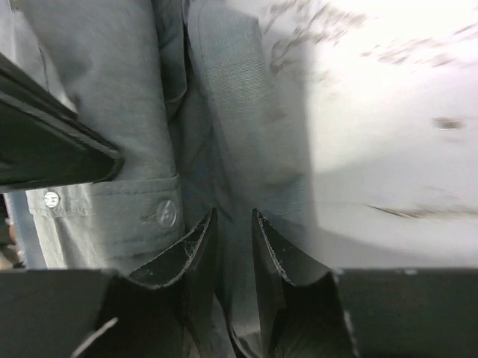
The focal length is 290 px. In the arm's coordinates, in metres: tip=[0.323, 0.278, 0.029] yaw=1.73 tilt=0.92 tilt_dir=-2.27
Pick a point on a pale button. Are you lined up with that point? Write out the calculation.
Pale button: at (166, 212)
Spot straight below the gripper: (243, 216)
Error right in the image ~ -0.012 m
Error up in the image ~ 0.010 m
Image right, in the arm's axes = (cos(yaw), sin(yaw)) = (cos(1.73), sin(1.73)) = (-0.159, 0.987)
Image up, in the arm's axes = (-sin(yaw), cos(yaw)) = (-0.987, -0.159)
Move = error right * image right + error up * image up = -0.012 * (-0.159, 0.987) + 0.010 * (-0.987, -0.159) = (-0.008, -0.013) m
New position = tip + move = (0.323, 0.278) + (-0.008, -0.013) = (0.315, 0.265) m
Length of the move = sqrt((-0.008)**2 + (-0.013)**2) = 0.015 m
Lined up (within 0.02 m)? 0.015 < 0.02, so yes
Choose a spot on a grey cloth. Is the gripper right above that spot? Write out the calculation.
Grey cloth: at (196, 119)
Spot straight below the gripper: (243, 216)
Error right in the image ~ -0.034 m
Error up in the image ~ 0.050 m
Image right, in the arm's axes = (cos(yaw), sin(yaw)) = (cos(1.73), sin(1.73)) = (-0.159, 0.987)
Image up, in the arm's axes = (-sin(yaw), cos(yaw)) = (-0.987, -0.159)
Move = error right * image right + error up * image up = -0.034 * (-0.159, 0.987) + 0.050 * (-0.987, -0.159) = (-0.044, -0.042) m
New position = tip + move = (0.323, 0.278) + (-0.044, -0.042) = (0.279, 0.236) m
Length of the move = sqrt((-0.044)**2 + (-0.042)**2) = 0.061 m
Lined up (within 0.02 m)? 0.061 >= 0.02, so no
